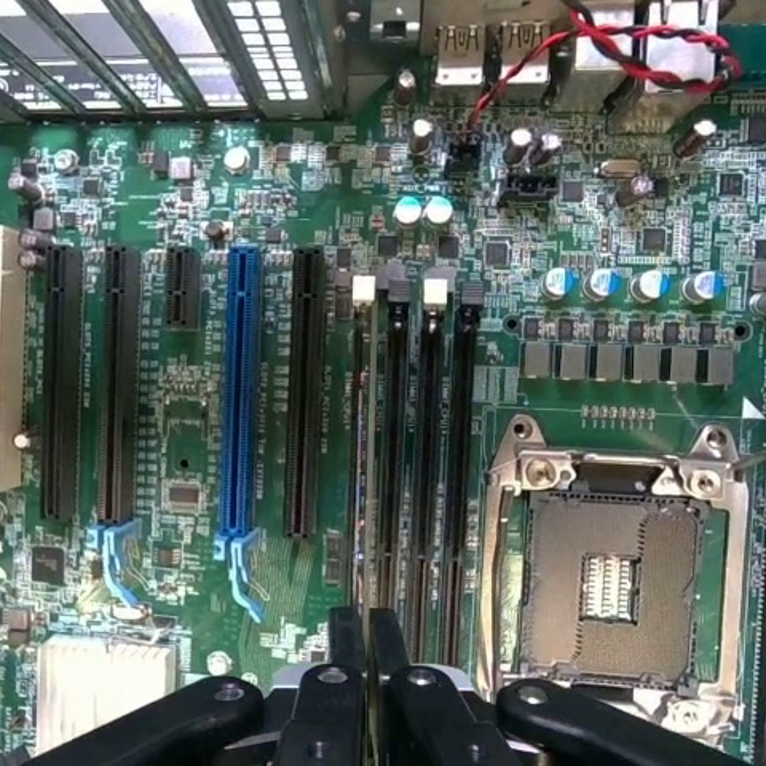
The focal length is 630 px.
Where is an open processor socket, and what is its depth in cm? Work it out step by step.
Pixel: (612, 583)
Edges: (484, 575), (742, 584)
Apparent size = √((742 − 484)² + (584 − 575)²) = 258 px
Physical size ≈ 7.6 cm
Depth = focal length × physical size / apparent size = 630 × 7.6 / 258 = 18.6 cm
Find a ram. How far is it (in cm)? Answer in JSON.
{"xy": [366, 463], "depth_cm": 19.8}
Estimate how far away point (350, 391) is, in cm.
20.0
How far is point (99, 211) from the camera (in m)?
0.210
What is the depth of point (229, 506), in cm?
19.7
